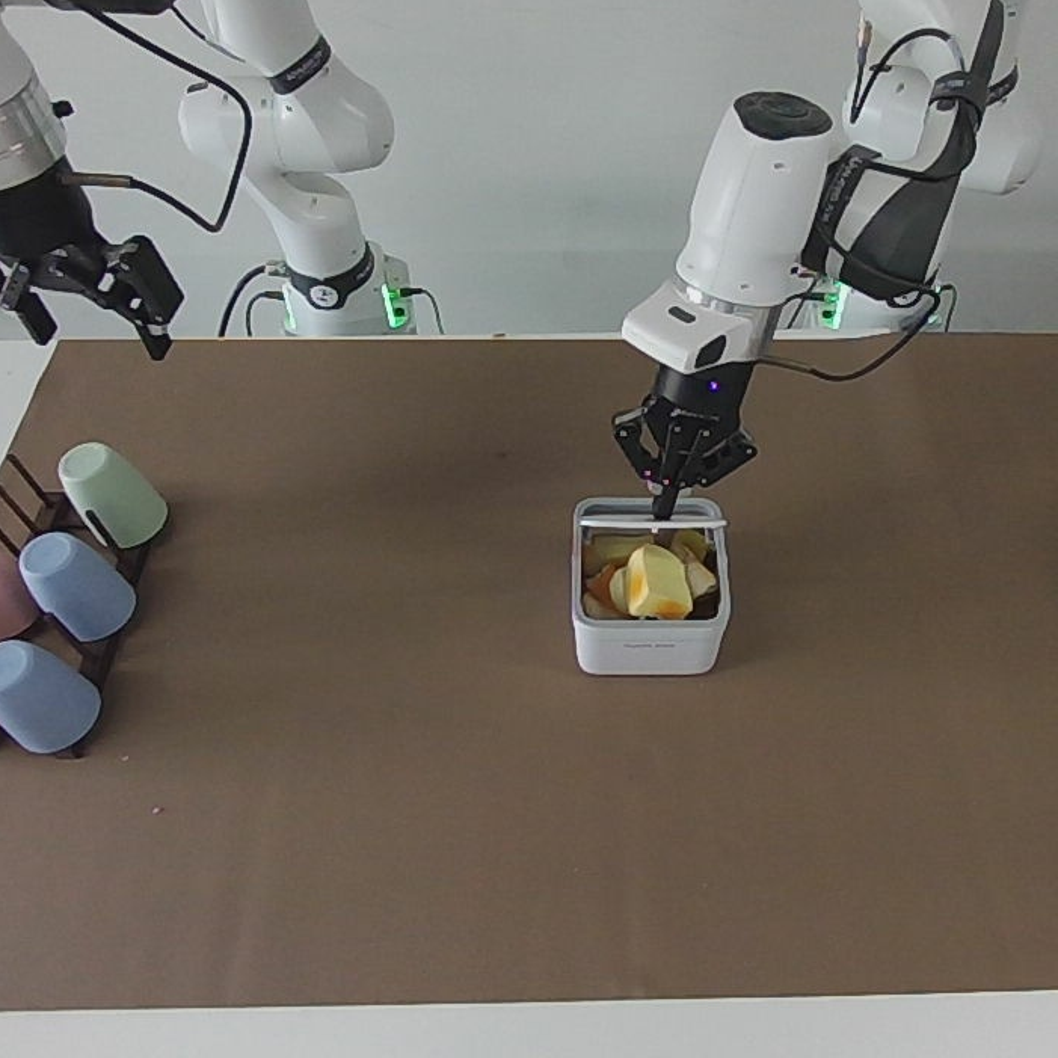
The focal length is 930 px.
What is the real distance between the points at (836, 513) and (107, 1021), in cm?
85.8
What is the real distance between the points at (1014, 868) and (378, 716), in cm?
62.2
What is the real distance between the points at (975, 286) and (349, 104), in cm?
144.5
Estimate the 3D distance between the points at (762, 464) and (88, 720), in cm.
76.9
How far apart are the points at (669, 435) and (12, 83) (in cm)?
48.6
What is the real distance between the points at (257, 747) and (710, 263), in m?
0.631
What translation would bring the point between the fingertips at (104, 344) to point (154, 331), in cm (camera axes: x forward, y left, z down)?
-3.0, -5.3, -0.5
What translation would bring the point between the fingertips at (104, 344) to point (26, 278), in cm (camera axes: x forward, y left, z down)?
-7.9, 0.9, -3.1
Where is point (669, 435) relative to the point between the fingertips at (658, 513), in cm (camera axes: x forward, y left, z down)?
-7.5, -0.6, -6.5
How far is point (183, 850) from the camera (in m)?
0.846
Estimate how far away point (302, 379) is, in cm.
119.7
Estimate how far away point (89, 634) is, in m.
0.931
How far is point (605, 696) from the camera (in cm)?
94.4
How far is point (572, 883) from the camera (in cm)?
83.6
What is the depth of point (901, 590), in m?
1.023
